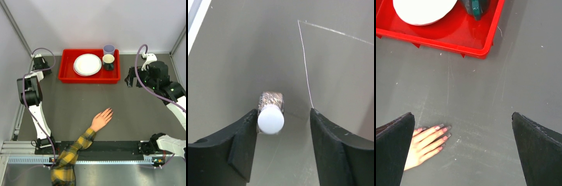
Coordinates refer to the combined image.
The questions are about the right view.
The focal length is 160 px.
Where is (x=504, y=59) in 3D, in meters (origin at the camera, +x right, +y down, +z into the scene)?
(0.096, -0.090, 0.436)

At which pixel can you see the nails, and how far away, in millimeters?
(445, 129), 422 millimeters

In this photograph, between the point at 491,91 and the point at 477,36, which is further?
the point at 477,36

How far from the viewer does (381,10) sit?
542 mm

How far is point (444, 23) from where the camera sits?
0.49m

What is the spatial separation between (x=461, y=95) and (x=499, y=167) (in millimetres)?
205

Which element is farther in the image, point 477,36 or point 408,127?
point 477,36

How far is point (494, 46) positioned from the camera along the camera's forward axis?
448mm

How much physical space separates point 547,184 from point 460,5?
51.1 centimetres

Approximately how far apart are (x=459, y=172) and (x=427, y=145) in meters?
0.11

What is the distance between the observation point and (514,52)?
435 mm

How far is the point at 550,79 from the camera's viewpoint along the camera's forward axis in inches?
15.97

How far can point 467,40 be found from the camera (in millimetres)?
463

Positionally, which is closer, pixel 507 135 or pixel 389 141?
pixel 389 141

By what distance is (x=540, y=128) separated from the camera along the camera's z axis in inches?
4.07

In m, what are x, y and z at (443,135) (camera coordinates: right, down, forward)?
(-0.067, 0.114, 0.432)

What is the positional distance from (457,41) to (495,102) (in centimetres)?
20.5

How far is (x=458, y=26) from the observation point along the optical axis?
477mm
